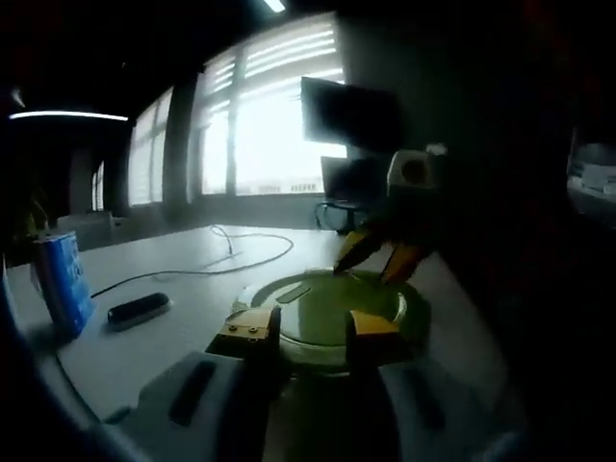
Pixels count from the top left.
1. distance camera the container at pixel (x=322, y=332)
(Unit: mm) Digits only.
124
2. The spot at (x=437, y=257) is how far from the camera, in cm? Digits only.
49.6
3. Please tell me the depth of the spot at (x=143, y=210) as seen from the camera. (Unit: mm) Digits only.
2469
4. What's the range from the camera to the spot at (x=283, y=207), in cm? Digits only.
162.5
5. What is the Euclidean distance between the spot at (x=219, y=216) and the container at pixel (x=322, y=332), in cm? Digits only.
200.9
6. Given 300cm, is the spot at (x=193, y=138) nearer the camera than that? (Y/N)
Y
